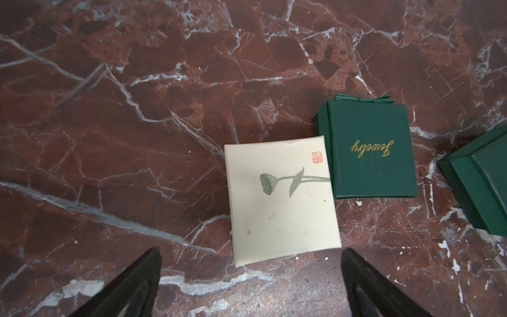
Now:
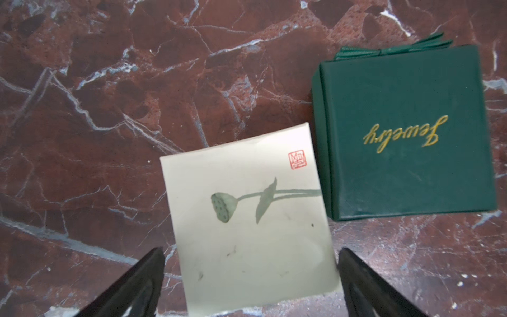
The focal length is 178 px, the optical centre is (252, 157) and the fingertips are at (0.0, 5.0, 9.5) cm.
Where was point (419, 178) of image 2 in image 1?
[380, 174]
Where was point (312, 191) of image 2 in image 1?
[325, 178]
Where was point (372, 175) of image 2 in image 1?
[355, 170]
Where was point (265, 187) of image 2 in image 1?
[296, 173]
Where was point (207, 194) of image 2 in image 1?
[257, 174]
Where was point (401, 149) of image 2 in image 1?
[370, 156]
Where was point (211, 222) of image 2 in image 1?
[259, 193]
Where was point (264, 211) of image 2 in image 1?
[295, 189]
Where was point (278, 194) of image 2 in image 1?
[304, 178]
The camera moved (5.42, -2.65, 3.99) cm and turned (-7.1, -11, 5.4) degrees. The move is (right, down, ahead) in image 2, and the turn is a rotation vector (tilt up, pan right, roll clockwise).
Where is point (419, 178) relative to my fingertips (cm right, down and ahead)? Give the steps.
Same point in image 1: (380, 174)
Lens distortion: small
Without the rotation = (380, 174) rotated by (7.1, 11, -5.4) degrees = (441, 137)
Parallax in y = 137 - 178 = -41 px
Pixels from centre = 137 - 157 = -20 px
Depth = (focal length * move down - pixels from centre * move ahead) / parallax = (178 * (-2.65) - (-20) * 3.99) / (-41) = (-471.7 - (-79.8)) / (-41) = -391.9 / (-41) = 9.6 cm
Right of the camera = (x - centre x) * depth / focal length = (419 - 252) * 9.6 / 178 = 9.0 cm
Down from the camera = (y - centre y) * depth / focal length = (178 - 157) * 9.6 / 178 = 1.1 cm
Offset = (right, down, depth) - fingertips = (9.0, 1.1, 9.6) - (0.0, 5.0, 9.5) = (9.0, -3.9, 0.1) cm
Is that point where the fingertips would close? no
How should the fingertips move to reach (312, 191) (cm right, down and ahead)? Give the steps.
Same point in image 1: (325, 178)
Lens distortion: small
Without the rotation = (325, 178) rotated by (7.1, 11, -5.4) degrees = (369, 147)
Parallax in x = 369 - 312 = 57 px
Pixels from centre = 369 - 252 = 117 px
Depth = (focal length * move right - pixels from centre * move ahead) / parallax = (178 * 5.42 - 117 * 3.99) / 57 = (964.76 - 466.83) / 57 = 497.93 / 57 = 8.7 cm
Right of the camera ≈ 3.0 cm
Down from the camera ≈ 1.5 cm
Offset = (right, down, depth) - fingertips = (3.0, 1.5, 8.7) - (0.0, 5.0, 9.5) = (3.0, -3.5, -0.8) cm
Is that point where the fingertips would close? no
